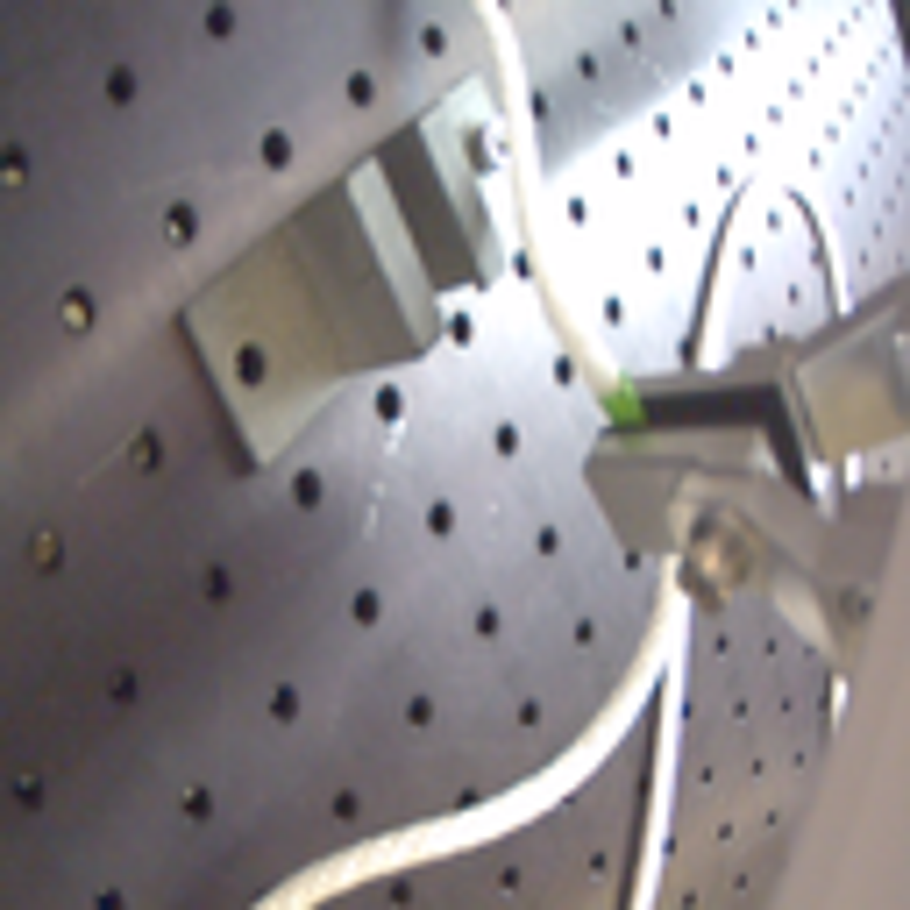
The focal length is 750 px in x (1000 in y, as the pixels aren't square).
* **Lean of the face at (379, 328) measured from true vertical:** 3 degrees
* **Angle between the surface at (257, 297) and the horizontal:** 1 degree
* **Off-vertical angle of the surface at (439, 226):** 9 degrees
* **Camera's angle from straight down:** 36 degrees
